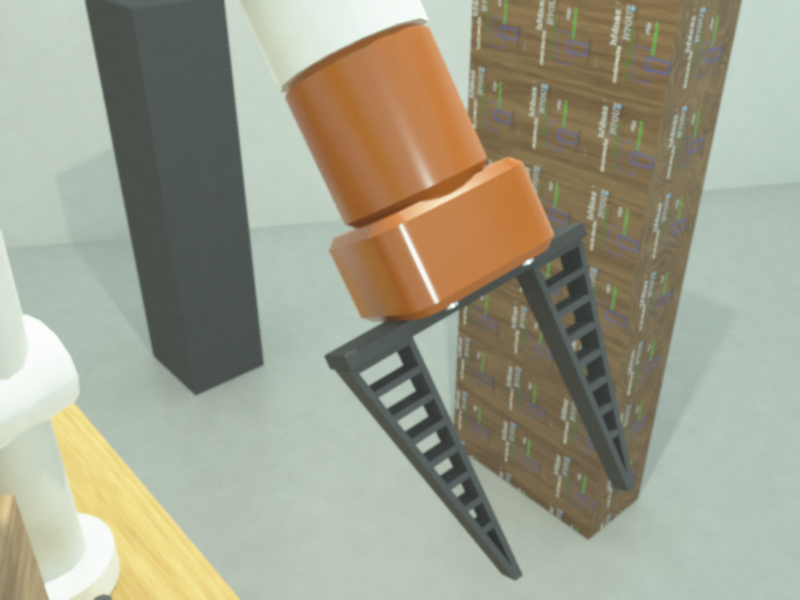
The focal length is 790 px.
Question: Going by depth from the camera, is pixel <436, 30> the nearer one relative to pixel <357, 235>?
Answer: no

Question: For this photo, is pixel <350, 211> or pixel <12, 433> closer to the camera?
Answer: pixel <350, 211>

Question: Estimate how far from the lens pixel <569, 21> is. Use cm.
Answer: 135.1 cm

Question: Which one is more distant from the lens: pixel <681, 321> or pixel <116, 566>?
Answer: pixel <681, 321>

Question: Pixel <357, 235> is how far from pixel <350, 211> in cm?
Answer: 0.9 cm

